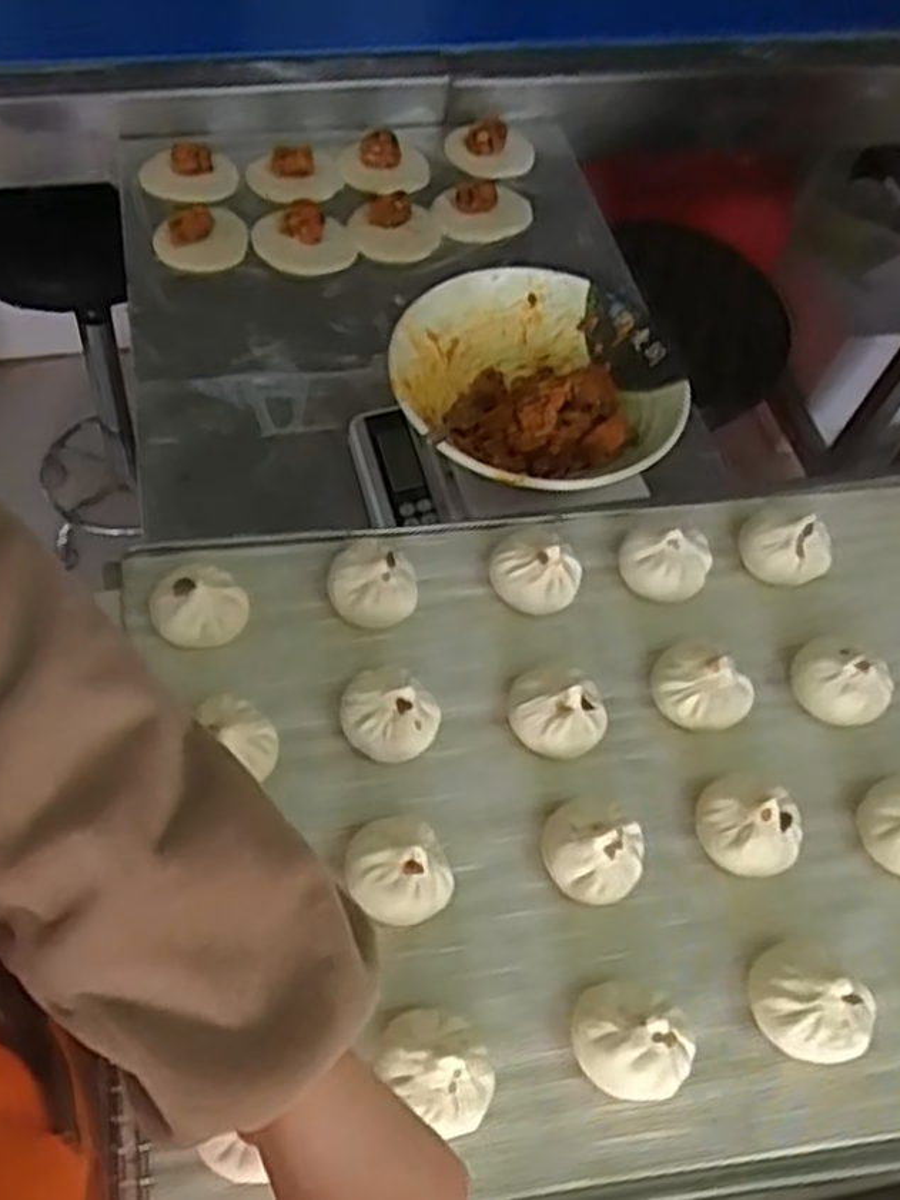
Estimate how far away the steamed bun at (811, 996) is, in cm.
49.5
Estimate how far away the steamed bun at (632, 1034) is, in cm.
48.1
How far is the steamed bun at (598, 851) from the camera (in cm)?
53.2
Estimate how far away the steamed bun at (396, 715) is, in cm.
57.0
